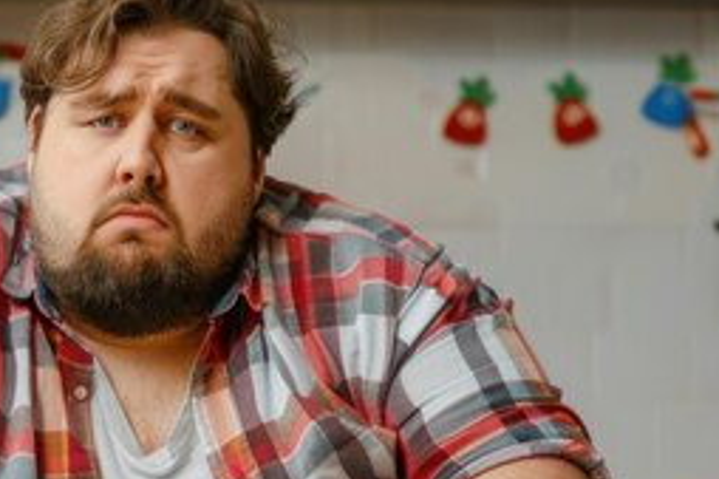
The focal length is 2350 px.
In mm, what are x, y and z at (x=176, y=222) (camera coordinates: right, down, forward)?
(-173, -16, 2233)

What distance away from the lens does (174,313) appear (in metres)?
2.23

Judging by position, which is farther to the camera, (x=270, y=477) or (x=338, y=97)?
(x=338, y=97)

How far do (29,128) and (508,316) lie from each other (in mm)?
515

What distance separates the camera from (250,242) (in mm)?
2320

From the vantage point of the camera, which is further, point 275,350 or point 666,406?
point 666,406

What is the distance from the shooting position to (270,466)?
7.15 ft

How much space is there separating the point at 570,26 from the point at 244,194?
5.54 ft

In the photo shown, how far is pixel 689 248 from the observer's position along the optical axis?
12.8ft

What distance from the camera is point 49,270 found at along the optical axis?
7.26ft

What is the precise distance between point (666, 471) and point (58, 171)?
1832mm

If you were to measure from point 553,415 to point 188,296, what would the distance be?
36cm

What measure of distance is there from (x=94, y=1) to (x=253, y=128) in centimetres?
21

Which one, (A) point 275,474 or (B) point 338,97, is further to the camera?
(B) point 338,97

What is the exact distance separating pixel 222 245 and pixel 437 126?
1.65 m

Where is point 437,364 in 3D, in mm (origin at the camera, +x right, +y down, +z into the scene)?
(72, 116, 2199)

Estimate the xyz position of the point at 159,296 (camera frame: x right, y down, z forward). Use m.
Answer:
(-0.19, 0.05, 2.21)

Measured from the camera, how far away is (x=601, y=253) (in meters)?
3.88

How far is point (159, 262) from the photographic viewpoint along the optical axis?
86.7 inches

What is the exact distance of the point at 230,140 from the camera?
7.52ft

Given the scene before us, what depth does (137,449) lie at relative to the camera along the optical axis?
7.23 feet
